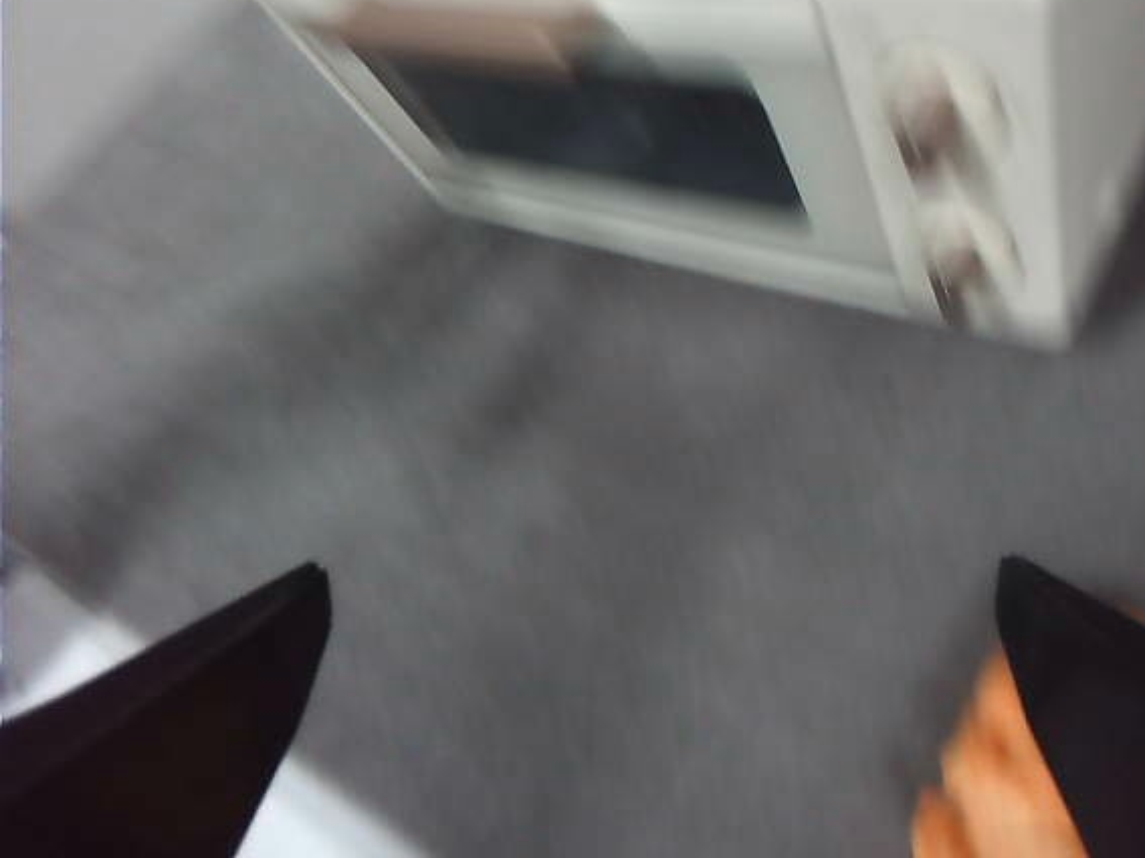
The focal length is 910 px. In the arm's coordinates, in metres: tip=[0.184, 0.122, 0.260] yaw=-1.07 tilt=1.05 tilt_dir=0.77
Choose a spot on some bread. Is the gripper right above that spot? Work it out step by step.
Bread: at (984, 782)
Going straight down, the gripper lands at: (949, 842)
Gap right in the image ≈ 0.015 m
Gap up in the image ≈ 0.015 m
Image right, in the arm's axes = (cos(yaw), sin(yaw)) = (cos(-1.07), sin(-1.07)) = (0.480, -0.877)
Image up, in the arm's axes = (-sin(yaw), cos(yaw)) = (0.877, 0.480)
Move = gap right × image right + gap up × image up = 0.015 × (0.480, -0.877) + 0.015 × (0.877, 0.480) = (0.020, -0.006) m
Target = tip + move = (0.184, 0.122) + (0.020, -0.006) = (0.204, 0.116) m
Distance to move = √(0.020² + (-0.006)²) = 0.021 m
Lined up (within 0.02 m)? 0.021 ≥ 0.02, so no
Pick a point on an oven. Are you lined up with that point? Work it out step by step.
Oven: at (689, 71)
Going straight down, the gripper lands at: (949, 842)
Gap right in the image ≈ -0.026 m
Gap up in the image ≈ 0.219 m
Image right, in the arm's axes = (cos(yaw), sin(yaw)) = (cos(-1.07), sin(-1.07)) = (0.480, -0.877)
Image up, in the arm's axes = (-sin(yaw), cos(yaw)) = (0.877, 0.480)
Move = gap right × image right + gap up × image up = -0.026 × (0.480, -0.877) + 0.219 × (0.877, 0.480) = (0.180, 0.128) m
Target = tip + move = (0.184, 0.122) + (0.180, 0.128) = (0.364, 0.250) m
Distance to move = √(0.180² + 0.128²) = 0.221 m
Lined up (within 0.02 m)? 0.221 ≥ 0.02, so no
